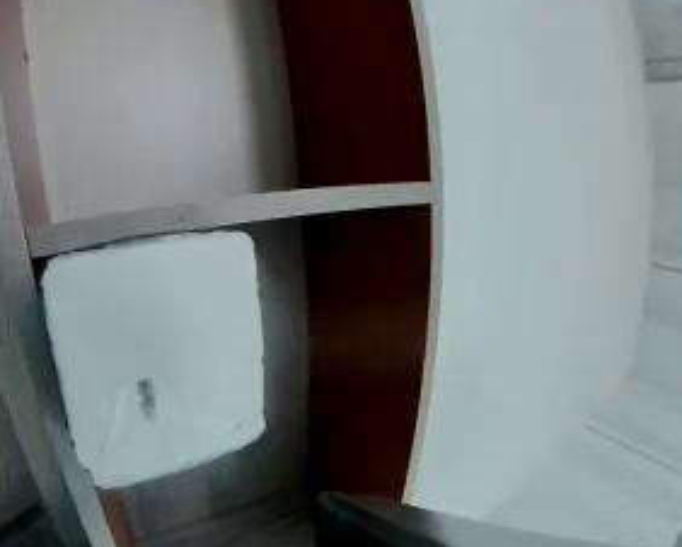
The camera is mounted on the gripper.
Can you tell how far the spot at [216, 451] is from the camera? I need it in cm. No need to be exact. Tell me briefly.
The camera sees the spot at [216, 451] at a depth of 11 centimetres.
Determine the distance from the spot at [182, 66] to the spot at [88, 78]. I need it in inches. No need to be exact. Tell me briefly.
Measured point to point, the spot at [182, 66] and the spot at [88, 78] are 3 inches apart.
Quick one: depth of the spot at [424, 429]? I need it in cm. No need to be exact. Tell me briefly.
From the lens, the spot at [424, 429] is about 26 centimetres away.
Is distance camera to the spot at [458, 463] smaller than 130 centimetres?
yes
